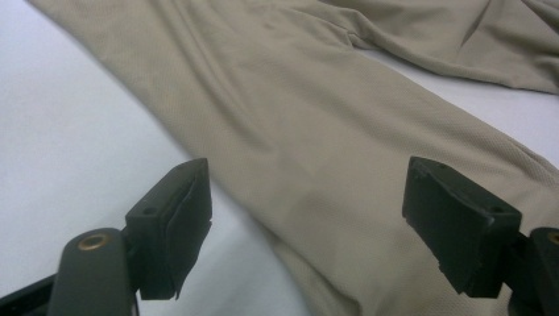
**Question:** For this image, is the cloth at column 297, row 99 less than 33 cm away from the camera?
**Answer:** Yep.

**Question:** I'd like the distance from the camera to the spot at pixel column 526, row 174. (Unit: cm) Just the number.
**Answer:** 16.0

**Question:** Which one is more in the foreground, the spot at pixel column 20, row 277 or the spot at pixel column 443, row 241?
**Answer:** spot at pixel column 443, row 241

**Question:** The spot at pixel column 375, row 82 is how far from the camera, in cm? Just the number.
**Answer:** 19.7

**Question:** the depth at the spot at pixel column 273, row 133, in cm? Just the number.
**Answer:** 16.8

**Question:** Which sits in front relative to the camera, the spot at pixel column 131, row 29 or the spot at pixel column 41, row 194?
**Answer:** spot at pixel column 41, row 194

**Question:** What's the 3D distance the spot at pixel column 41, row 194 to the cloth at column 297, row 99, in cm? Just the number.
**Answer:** 14.6

